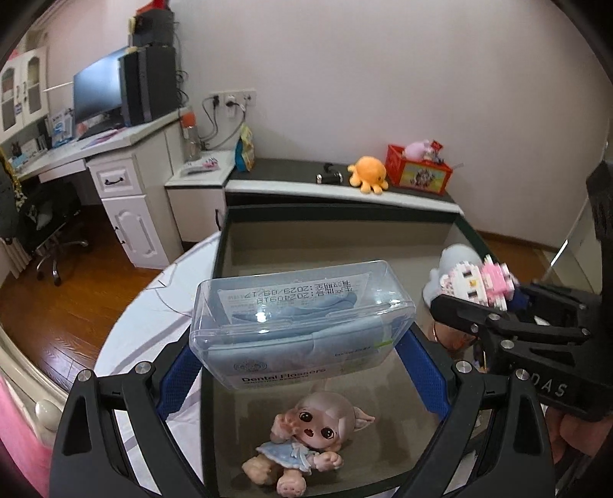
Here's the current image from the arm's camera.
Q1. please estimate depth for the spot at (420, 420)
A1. About 13.1 centimetres from the camera.

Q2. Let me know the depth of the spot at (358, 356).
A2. The camera is 9.6 centimetres from the spot at (358, 356).

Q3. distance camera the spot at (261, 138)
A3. That's 115.4 centimetres.

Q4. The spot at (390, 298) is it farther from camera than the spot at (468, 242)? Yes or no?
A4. no

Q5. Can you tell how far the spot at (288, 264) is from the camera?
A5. Approximately 24.2 centimetres.

